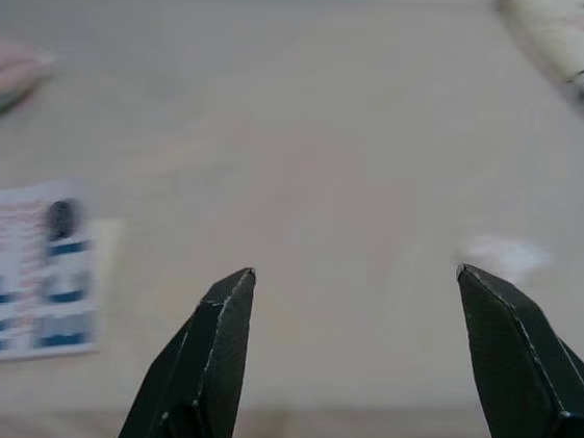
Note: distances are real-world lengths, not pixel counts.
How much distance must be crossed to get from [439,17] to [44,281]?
32.75 inches

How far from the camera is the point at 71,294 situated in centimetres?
33.5

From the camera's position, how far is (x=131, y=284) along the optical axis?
380mm

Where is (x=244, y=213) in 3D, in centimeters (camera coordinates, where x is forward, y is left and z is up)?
(44.7, 4.9, 0.5)

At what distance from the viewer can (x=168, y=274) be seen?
0.389 m

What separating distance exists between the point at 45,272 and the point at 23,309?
0.104 ft

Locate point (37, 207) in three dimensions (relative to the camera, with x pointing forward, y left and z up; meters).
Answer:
(0.357, 0.210, 0.009)

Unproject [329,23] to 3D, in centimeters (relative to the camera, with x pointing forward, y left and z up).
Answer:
(80.8, -7.2, 37.1)

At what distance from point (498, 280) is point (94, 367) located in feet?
1.043

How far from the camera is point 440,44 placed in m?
0.773

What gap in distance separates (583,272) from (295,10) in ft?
2.286

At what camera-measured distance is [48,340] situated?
0.326 m

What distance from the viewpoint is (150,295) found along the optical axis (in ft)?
1.217

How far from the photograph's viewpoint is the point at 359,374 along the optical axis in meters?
0.325

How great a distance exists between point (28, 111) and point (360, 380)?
1.799 ft

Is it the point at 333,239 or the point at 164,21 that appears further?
the point at 164,21

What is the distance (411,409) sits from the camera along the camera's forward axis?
1.030ft

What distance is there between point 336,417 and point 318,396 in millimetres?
21

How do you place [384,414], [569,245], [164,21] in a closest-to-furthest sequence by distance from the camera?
[384,414], [569,245], [164,21]

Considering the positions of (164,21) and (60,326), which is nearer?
(60,326)

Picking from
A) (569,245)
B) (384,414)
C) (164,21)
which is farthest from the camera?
(164,21)

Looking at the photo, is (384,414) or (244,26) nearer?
(384,414)

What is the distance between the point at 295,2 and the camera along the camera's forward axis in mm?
862
